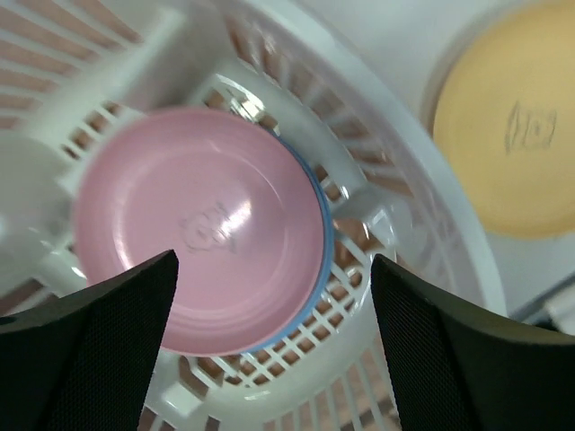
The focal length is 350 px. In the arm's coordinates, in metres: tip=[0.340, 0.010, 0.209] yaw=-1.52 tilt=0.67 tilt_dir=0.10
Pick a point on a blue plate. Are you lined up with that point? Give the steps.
Blue plate: pixel (328, 243)
Going straight down, the gripper lands at: (286, 203)
Error right in the image: about 0.033 m
Error up in the image: about -0.032 m
Image right, in the arm's axes = (cos(yaw), sin(yaw)) = (cos(-1.52), sin(-1.52)) = (0.051, -0.999)
Image up, in the arm's axes = (-sin(yaw), cos(yaw)) = (0.999, 0.051)
Move = error right * image right + error up * image up = 0.033 * (0.051, -0.999) + (-0.032) * (0.999, 0.051) = (-0.030, -0.035) m
Target = tip + move = (0.340, 0.010) + (-0.030, -0.035) = (0.310, -0.025) m
Distance to move = sqrt((-0.030)^2 + (-0.035)^2) = 0.046 m
Lined up (within 0.02 m)? 0.046 >= 0.02, so no
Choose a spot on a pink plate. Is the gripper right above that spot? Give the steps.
Pink plate: pixel (199, 225)
Going straight down, the gripper lands at: (286, 203)
Error right in the image: about -0.073 m
Error up in the image: about -0.021 m
Image right, in the arm's axes = (cos(yaw), sin(yaw)) = (cos(-1.52), sin(-1.52)) = (0.051, -0.999)
Image up, in the arm's axes = (-sin(yaw), cos(yaw)) = (0.999, 0.051)
Move = error right * image right + error up * image up = -0.073 * (0.051, -0.999) + (-0.021) * (0.999, 0.051) = (-0.025, 0.072) m
Target = tip + move = (0.340, 0.010) + (-0.025, 0.072) = (0.315, 0.082) m
Distance to move = sqrt((-0.025)^2 + 0.072^2) = 0.076 m
Lined up (within 0.02 m)? 0.076 >= 0.02, so no
